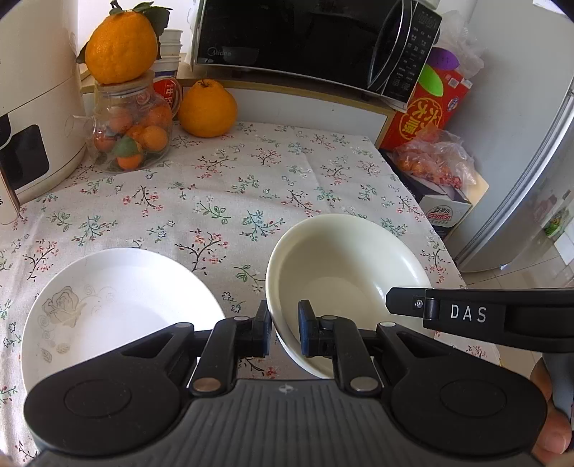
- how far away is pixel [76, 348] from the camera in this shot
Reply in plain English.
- The depth is 148 mm.
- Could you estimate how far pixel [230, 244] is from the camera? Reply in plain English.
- About 278 mm from the camera.
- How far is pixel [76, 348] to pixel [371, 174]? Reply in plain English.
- They're about 486 mm apart.
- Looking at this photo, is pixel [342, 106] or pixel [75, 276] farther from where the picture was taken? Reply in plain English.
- I'd go with pixel [342, 106].
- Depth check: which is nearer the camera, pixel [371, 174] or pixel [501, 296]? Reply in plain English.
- The nearer one is pixel [501, 296].
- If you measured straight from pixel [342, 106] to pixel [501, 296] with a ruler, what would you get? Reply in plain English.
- Close to 549 mm.
